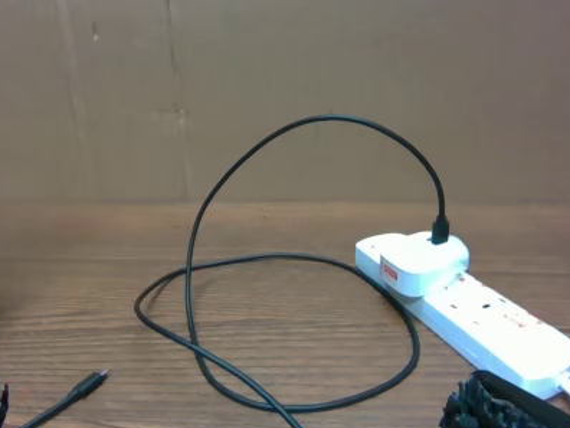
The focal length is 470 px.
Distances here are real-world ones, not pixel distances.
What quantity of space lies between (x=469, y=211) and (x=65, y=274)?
0.476 m

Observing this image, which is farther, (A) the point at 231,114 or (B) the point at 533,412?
(A) the point at 231,114

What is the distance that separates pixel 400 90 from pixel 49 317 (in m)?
0.456

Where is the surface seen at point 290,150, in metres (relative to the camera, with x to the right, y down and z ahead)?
(0.005, -0.081, 0.605)

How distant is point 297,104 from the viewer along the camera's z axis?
0.582 m

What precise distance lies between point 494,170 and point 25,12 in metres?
0.615

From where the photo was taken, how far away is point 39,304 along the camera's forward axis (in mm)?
425

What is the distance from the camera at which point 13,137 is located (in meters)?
0.619

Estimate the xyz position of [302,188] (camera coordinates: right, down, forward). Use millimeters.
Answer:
(22, -34, 626)

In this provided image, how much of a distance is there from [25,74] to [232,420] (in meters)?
0.524

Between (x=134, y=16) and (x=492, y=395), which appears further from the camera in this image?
(x=134, y=16)

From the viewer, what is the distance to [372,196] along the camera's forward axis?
2.049 feet

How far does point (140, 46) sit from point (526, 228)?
19.59 inches

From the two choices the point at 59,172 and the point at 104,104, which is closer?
the point at 104,104

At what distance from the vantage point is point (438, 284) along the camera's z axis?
15.27 inches

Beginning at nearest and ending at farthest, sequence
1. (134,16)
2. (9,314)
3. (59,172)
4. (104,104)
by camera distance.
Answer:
(9,314), (134,16), (104,104), (59,172)

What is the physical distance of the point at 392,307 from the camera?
0.419 m

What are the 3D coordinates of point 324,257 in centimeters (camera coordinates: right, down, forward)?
(4.0, 4.5, 49.6)

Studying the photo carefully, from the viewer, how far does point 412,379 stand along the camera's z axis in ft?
1.119

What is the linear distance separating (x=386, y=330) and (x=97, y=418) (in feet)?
0.760

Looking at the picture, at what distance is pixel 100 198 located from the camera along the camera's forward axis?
649 mm

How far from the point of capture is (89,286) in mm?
455

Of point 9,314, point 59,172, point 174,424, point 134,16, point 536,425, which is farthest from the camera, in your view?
point 59,172
